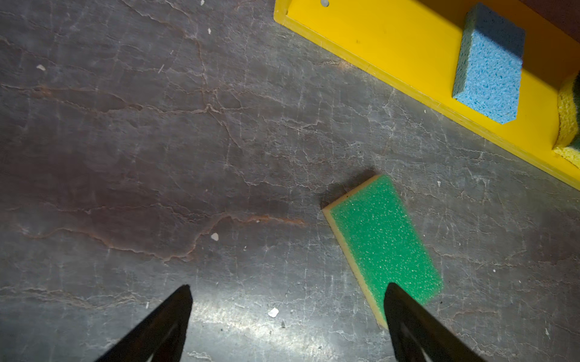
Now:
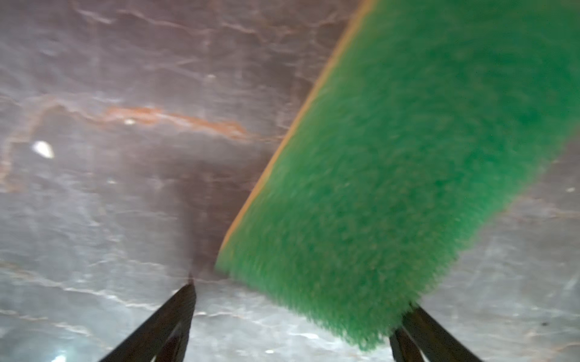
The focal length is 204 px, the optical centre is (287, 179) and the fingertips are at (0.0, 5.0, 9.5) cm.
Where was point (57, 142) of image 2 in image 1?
[223, 233]
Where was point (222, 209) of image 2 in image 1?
[294, 258]
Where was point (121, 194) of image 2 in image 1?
[248, 256]
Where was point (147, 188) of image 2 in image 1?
[261, 251]
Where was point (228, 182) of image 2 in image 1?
[298, 244]
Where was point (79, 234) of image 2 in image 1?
[221, 281]
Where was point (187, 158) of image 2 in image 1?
[281, 235]
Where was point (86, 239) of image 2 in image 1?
[224, 284]
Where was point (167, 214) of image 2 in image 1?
[269, 264]
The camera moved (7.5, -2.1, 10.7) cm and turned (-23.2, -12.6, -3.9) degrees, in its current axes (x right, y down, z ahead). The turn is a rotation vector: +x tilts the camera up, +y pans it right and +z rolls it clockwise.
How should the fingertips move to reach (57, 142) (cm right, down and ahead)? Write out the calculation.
In image 1: (223, 233)
Lens distortion: small
Without the rotation = (223, 233) rotated by (23.2, 12.6, 3.9) degrees = (271, 146)
Disparity in x = 271 − 57 = 214 px
Pixels from centre = 271 − 287 = -16 px
Depth = (focal length × move right − pixels from centre × move ahead) ÷ disparity = (204 × 7.5 − (-16) × 10.7) ÷ 214 = (1530 − (-171.2)) ÷ 214 = 1701.2 ÷ 214 = 7.9 cm
Right of the camera = (x − centre x) × depth ÷ focal length = (57 − 287) × 7.9 ÷ 204 = -8.9 cm
Down from the camera = (y − centre y) × depth ÷ focal length = (142 − 179) × 7.9 ÷ 204 = -1.4 cm
Offset = (right, down, depth) − fingertips = (-8.9, -1.4, 7.9) − (0.0, 5.0, 9.5) = (-8.9, -6.4, -1.6) cm
Would the fingertips close on that exact spot? no
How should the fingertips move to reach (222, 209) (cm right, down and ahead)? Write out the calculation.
In image 1: (294, 258)
Lens distortion: small
Without the rotation = (294, 258) rotated by (23.2, 12.6, 3.9) degrees = (336, 174)
Disparity in x = 336 − 222 = 114 px
Pixels from centre = 336 − 287 = 49 px
Depth = (focal length × move right − pixels from centre × move ahead) ÷ disparity = (204 × 7.5 − 49 × 10.7) ÷ 114 = (1530 − 524.3) ÷ 114 = 1005.7 ÷ 114 = 8.8 cm
Right of the camera = (x − centre x) × depth ÷ focal length = (222 − 287) × 8.8 ÷ 204 = -2.8 cm
Down from the camera = (y − centre y) × depth ÷ focal length = (209 − 179) × 8.8 ÷ 204 = 1.3 cm
Offset = (right, down, depth) − fingertips = (-2.8, 1.3, 8.8) − (0.0, 5.0, 9.5) = (-2.8, -3.7, -0.7) cm
Would the fingertips close on that exact spot? no
